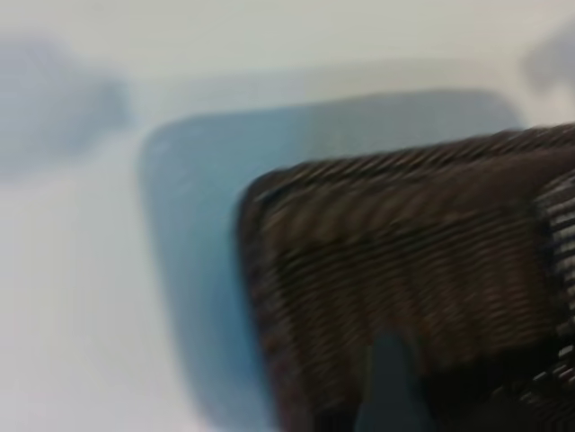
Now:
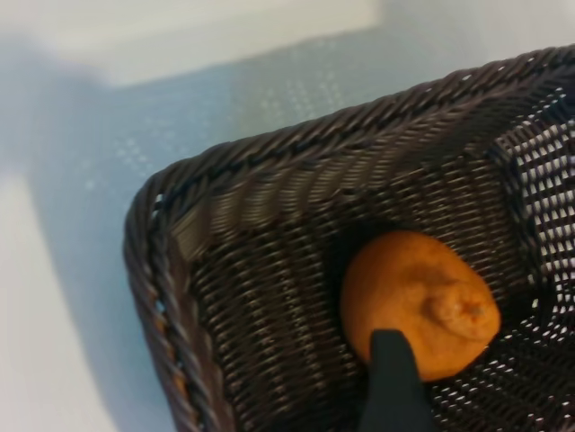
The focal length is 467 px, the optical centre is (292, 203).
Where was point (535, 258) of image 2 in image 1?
[565, 312]
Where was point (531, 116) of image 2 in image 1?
[571, 179]
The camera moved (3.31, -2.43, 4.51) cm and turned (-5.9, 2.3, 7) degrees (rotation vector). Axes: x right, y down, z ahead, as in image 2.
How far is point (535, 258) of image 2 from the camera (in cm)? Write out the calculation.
Same point in image 1: (565, 312)
Lens distortion: small
With the camera's turn undone = (565, 312) rotated by (5.9, -2.3, -7) degrees = (545, 229)
Parallax in y = 229 − 258 = -29 px
Pixels from centre = 229 − 203 = 26 px
Depth = (focal length × move down − pixels from centre × move ahead) ÷ parallax = (467 × (-2.43) − 26 × 4.51) ÷ (-29) = (-1134.81 − 117.26) ÷ (-29) = -1252.07 ÷ (-29) = 43.2 cm
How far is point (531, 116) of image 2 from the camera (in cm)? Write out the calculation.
Same point in image 1: (571, 179)
Lens distortion: small
With the camera's turn undone = (571, 179) rotated by (5.9, -2.3, -7) degrees = (542, 99)
Parallax in y = 99 − 116 = -17 px
Pixels from centre = 99 − 203 = -104 px
Depth = (focal length × move down − pixels from centre × move ahead) ÷ parallax = (467 × (-2.43) − (-104) × 4.51) ÷ (-17) = (-1134.81 − (-469.04)) ÷ (-17) = -665.77 ÷ (-17) = 39.2 cm
